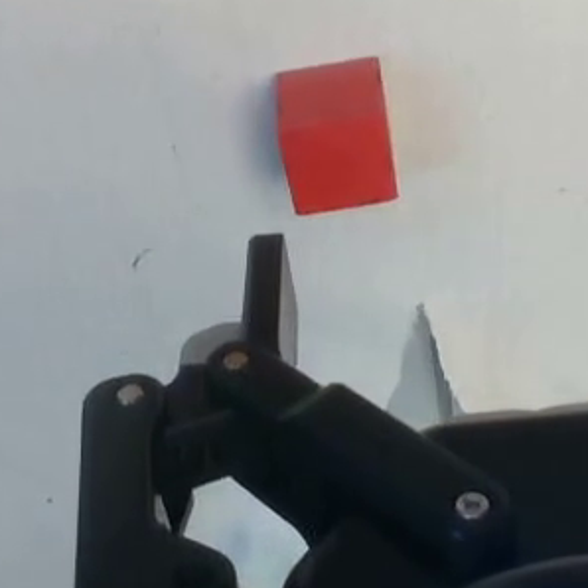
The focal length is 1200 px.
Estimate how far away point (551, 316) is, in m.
0.683
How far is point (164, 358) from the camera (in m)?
0.697
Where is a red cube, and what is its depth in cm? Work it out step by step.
Position in the image: (334, 137)
Edge pixels: (322, 66), (346, 208)
Apparent size = √((346 − 322)² + (208 − 66)²) = 144 px
Physical size ≈ 6.6 cm
Distance from the camera = focal length × physical size / apparent size = 1200 × 6.6 / 144 = 55.0 cm
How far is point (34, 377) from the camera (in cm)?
70.4
